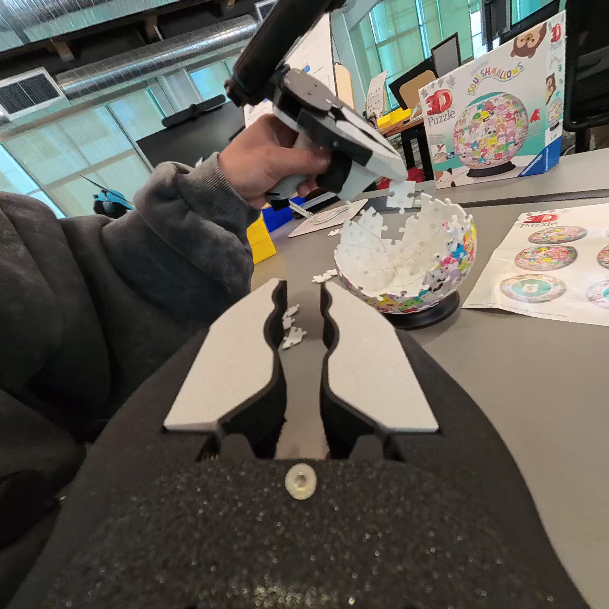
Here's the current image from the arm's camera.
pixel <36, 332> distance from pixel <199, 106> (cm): 422.4
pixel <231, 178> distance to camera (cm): 26.7
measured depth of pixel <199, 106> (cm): 334.8
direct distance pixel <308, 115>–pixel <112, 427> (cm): 24.0
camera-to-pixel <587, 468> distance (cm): 13.1
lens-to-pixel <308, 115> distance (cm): 20.8
